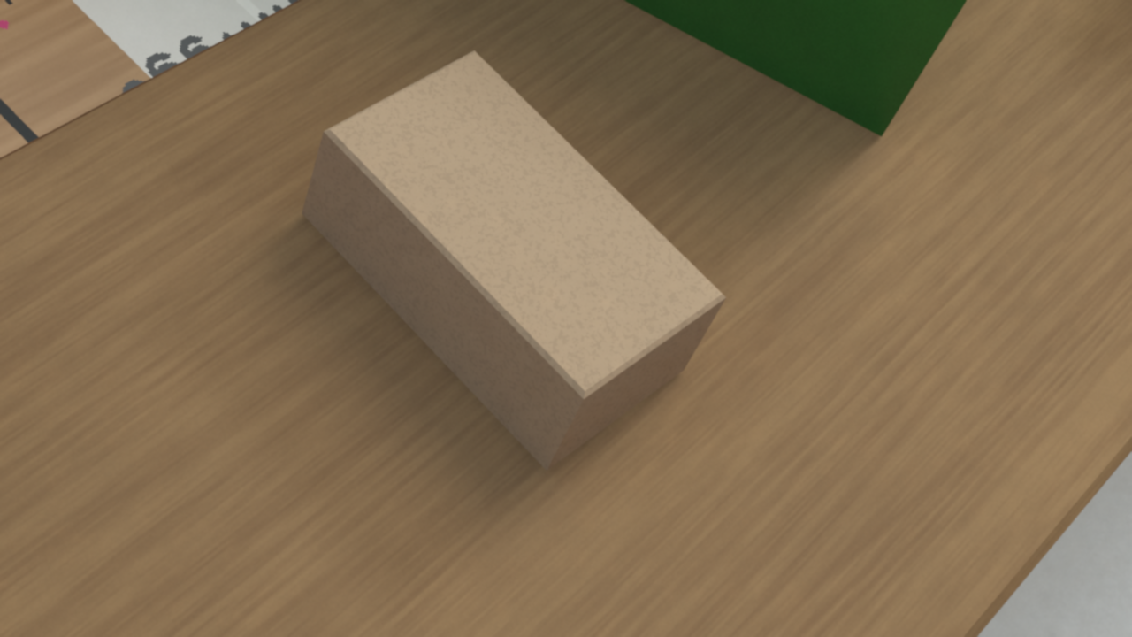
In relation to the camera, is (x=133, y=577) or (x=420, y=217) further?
(x=420, y=217)

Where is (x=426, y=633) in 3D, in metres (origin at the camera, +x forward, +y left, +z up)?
(0.322, 0.023, -0.053)

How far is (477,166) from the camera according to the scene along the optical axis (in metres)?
0.349

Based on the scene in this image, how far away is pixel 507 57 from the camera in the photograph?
1.322ft

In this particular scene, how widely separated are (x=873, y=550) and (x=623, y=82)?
4.55 inches

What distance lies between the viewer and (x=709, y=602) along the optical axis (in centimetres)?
34.1

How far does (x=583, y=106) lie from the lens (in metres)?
0.401

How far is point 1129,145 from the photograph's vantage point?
1.446 feet

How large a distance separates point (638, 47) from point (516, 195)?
0.265ft

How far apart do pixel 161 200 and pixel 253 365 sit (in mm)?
39

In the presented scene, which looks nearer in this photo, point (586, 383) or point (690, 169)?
point (586, 383)

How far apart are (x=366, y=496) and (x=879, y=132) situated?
0.496 ft

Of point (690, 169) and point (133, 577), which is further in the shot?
point (690, 169)

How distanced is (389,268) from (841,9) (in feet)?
0.379

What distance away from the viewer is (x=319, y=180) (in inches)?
13.93

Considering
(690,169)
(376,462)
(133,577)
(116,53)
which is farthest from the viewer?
(690,169)

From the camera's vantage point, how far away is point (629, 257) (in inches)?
13.64

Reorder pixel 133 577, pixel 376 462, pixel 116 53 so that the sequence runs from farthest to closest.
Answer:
pixel 116 53, pixel 376 462, pixel 133 577

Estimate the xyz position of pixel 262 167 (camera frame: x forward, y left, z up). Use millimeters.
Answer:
(369, 58, 29)

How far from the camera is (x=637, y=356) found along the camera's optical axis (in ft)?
1.098

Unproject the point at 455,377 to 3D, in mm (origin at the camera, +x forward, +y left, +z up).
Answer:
(353, 20, -11)

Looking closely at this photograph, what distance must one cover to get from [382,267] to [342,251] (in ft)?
0.037

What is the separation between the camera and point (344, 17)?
397 mm
